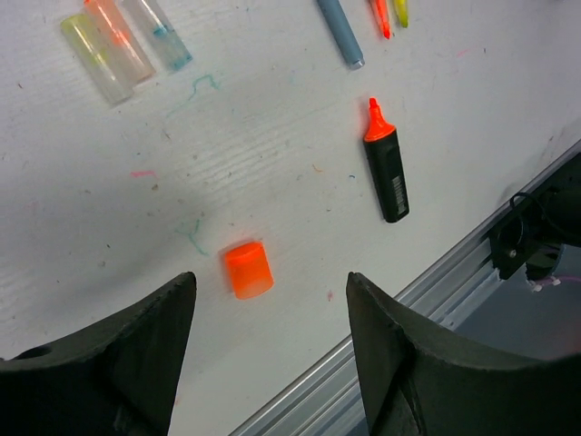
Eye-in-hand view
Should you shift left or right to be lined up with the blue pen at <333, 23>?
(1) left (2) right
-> 2
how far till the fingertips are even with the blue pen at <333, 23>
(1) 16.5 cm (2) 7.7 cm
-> 1
